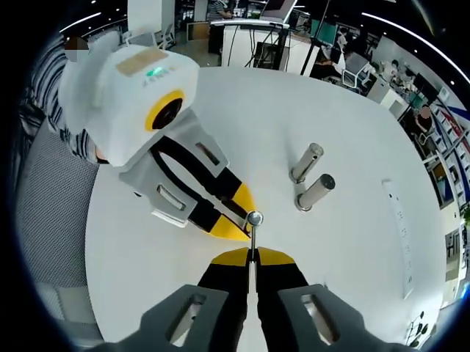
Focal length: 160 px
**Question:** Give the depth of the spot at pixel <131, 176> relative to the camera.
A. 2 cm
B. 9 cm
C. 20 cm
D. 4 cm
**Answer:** B

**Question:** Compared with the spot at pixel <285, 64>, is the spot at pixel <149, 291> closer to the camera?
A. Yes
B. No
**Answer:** A

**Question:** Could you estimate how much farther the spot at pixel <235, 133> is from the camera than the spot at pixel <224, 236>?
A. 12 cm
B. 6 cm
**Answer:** A

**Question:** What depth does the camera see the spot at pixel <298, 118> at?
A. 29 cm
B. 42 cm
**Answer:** A

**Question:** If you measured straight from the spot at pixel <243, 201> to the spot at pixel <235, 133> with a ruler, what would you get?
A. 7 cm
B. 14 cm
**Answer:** B

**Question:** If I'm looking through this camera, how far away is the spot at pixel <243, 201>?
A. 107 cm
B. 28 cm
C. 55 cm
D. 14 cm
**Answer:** D

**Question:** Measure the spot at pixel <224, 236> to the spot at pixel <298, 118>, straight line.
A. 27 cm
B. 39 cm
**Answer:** A

